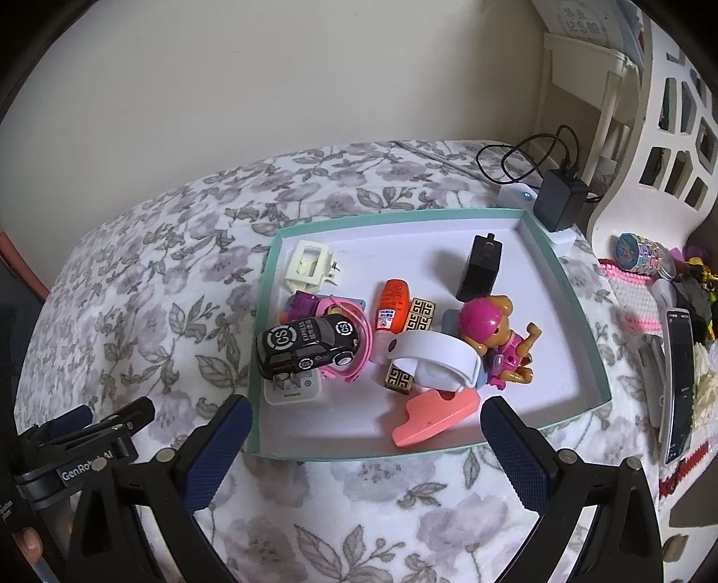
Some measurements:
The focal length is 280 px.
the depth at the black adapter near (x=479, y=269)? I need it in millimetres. About 209mm.
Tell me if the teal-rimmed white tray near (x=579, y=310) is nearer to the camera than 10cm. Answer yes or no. No.
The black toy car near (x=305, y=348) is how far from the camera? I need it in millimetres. About 172mm.
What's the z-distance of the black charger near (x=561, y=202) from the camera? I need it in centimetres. About 21.7cm.
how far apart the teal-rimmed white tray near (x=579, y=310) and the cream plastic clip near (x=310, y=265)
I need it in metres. About 0.264m.
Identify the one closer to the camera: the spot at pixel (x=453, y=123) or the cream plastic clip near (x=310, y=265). The cream plastic clip near (x=310, y=265).
